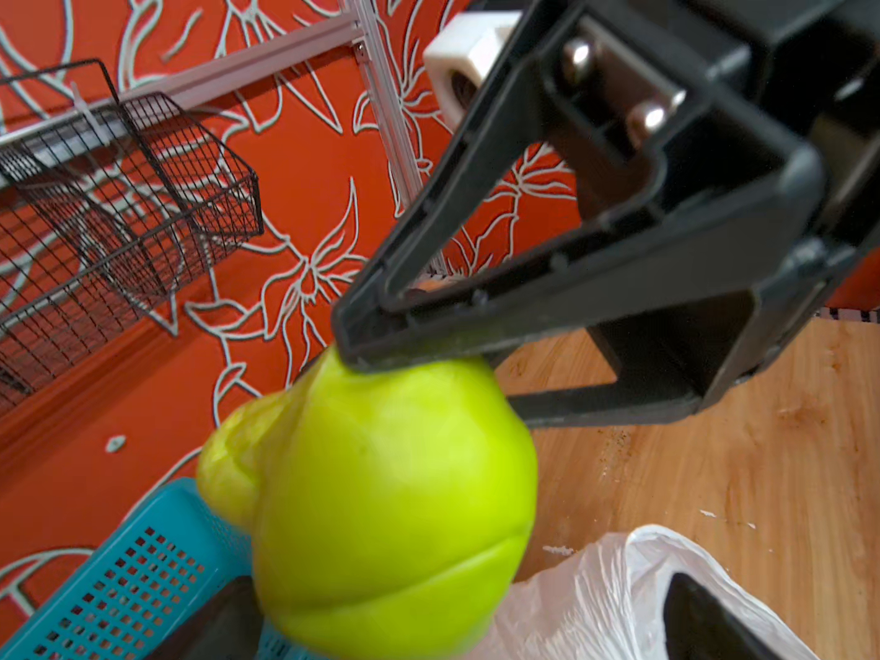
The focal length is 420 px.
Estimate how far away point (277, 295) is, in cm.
60.6
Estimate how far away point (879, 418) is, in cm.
40.2
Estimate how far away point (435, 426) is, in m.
0.076
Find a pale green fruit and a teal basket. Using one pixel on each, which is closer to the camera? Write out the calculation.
Pale green fruit: pixel (372, 476), depth ≈ 7.2 cm
Teal basket: pixel (174, 553), depth ≈ 43.4 cm
Comparison: 7.2 < 43.4
Closer to the camera: pale green fruit
